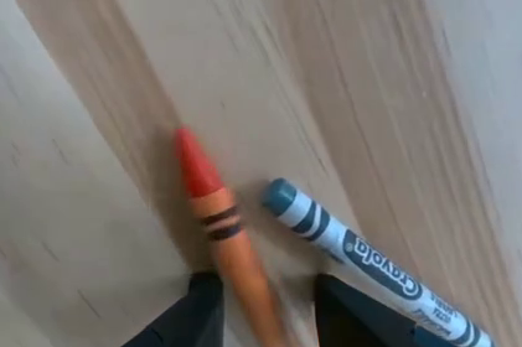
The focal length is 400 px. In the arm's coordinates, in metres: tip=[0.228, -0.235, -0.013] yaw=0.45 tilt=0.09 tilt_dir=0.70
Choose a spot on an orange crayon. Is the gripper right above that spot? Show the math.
Orange crayon: at (247, 279)
Where the gripper would land: (275, 291)
Gap right in the image ≈ -0.009 m
Gap up in the image ≈ 0.007 m
Image right, in the arm's axes = (cos(yaw), sin(yaw)) = (cos(0.45), sin(0.45)) = (0.900, 0.435)
Image up, in the arm's axes = (-sin(yaw), cos(yaw)) = (-0.435, 0.900)
Move = gap right × image right + gap up × image up = -0.009 × (0.900, 0.435) + 0.007 × (-0.435, 0.900) = (-0.011, 0.002) m
Goal = tip + move = (0.228, -0.235) + (-0.011, 0.002) = (0.217, -0.233) m
Distance to move = √((-0.011)² + 0.002²) = 0.011 m
Lined up (within 0.02 m)? 0.011 < 0.02, so yes
